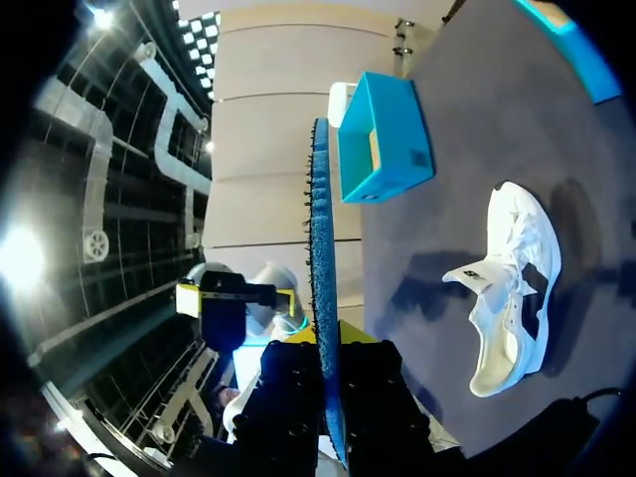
Input: Using depth, how far is the point at [238, 77] from the point at [267, 170]? Tell me briefly.
Output: Roughly 1.03 metres in a straight line.
Input: please estimate depth for the point at [180, 146]
Answer in a sentence.
Output: The camera is 4.00 metres from the point at [180, 146].
Input: distance camera the point at [250, 351]
Tell me briefly.
Output: 1.83 metres or so.
Input: Find the depth of the point at [335, 133]. Tell me briefly.
Output: 1.80 metres, roughly.
